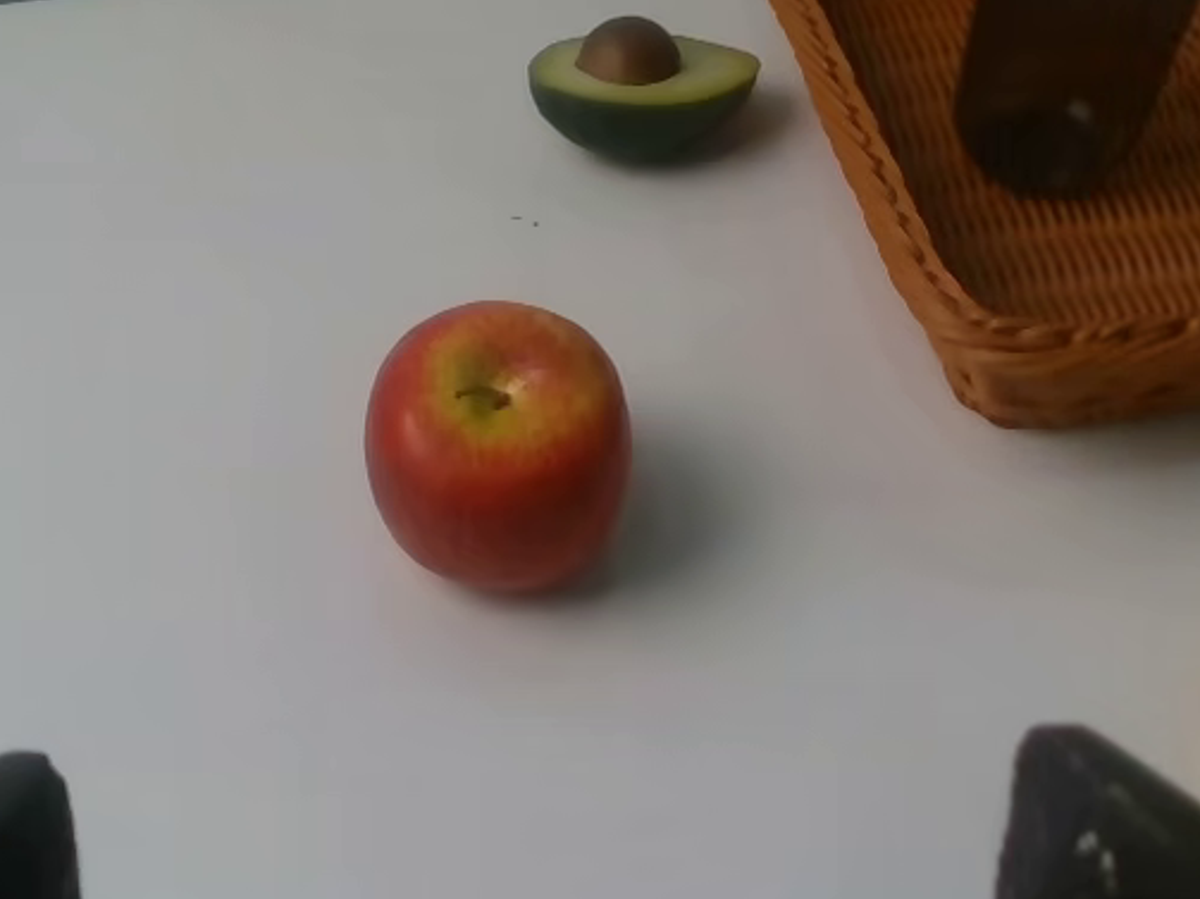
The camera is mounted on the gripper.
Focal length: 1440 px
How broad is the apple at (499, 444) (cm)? That'd be about 7.5 centimetres.
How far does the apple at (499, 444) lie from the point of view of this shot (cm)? Roughly 39.0 centimetres from the viewpoint.
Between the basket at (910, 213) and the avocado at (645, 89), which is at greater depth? It's the avocado.
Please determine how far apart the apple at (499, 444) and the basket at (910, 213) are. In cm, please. Around 14.9 centimetres.
